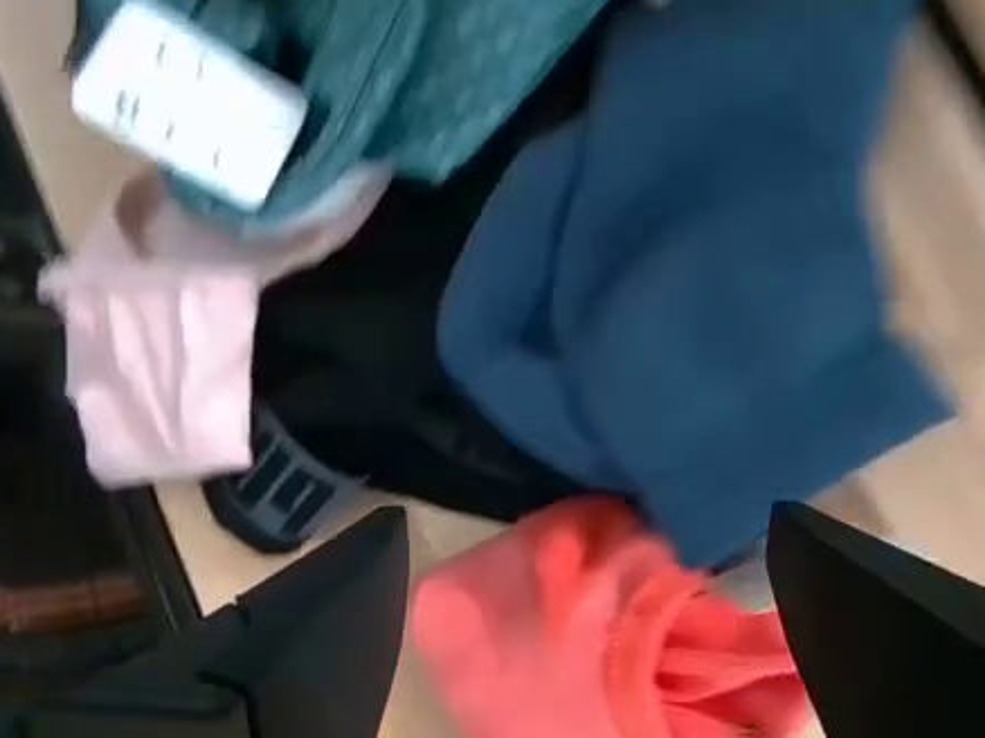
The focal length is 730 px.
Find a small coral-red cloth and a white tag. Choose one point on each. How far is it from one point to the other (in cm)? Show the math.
Small coral-red cloth: pixel (603, 667), depth: about 19.7 cm
White tag: pixel (174, 93), depth: about 19.3 cm
Difference in the image plane: about 19.2 cm
Depth difference = 19.7 - 19.3 = 0.4 cm
Distance = sqrt(difference in the image plane^2 + depth difference^2) = sqrt(19.2^2 + 0.4^2) = 19.2 cm
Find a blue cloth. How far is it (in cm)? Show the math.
Pixel: (669, 349)
Opposite edges: (443, 301), (877, 267)
Size in pixels = sqrt((877 - 443)^2 + (301 - 267)^2) = 435 px
Actual size: about 11.1 cm
Depth = focal length * actual size / size in pixels = 730 * 11.1 / 435 = 18.6 cm
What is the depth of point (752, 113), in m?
0.19
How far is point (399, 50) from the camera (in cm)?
18.5
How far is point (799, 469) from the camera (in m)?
0.18
